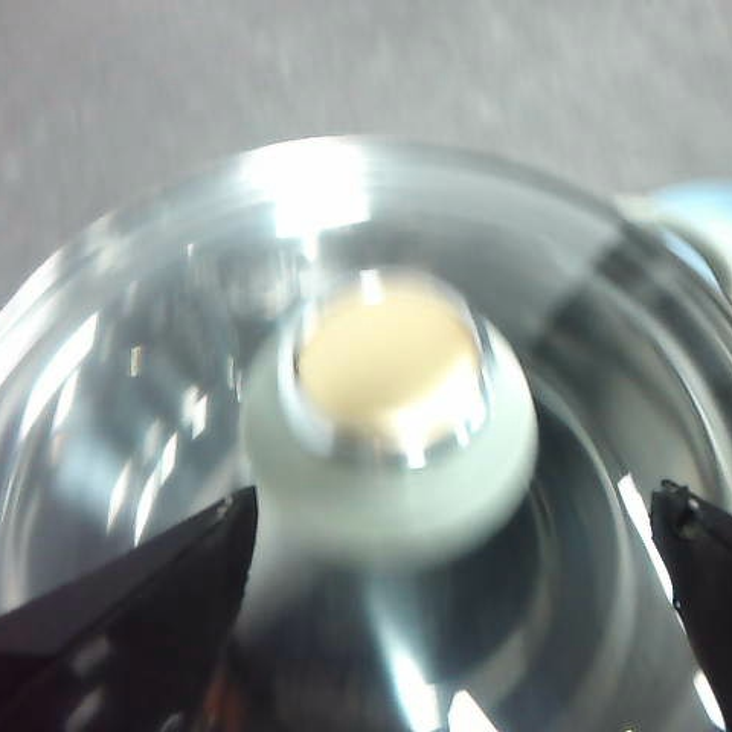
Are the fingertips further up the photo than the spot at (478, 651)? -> yes
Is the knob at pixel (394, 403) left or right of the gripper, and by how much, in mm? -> 13 mm to the left
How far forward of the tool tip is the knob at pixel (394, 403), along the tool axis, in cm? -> 1.4 cm
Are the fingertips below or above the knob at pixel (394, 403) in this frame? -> below
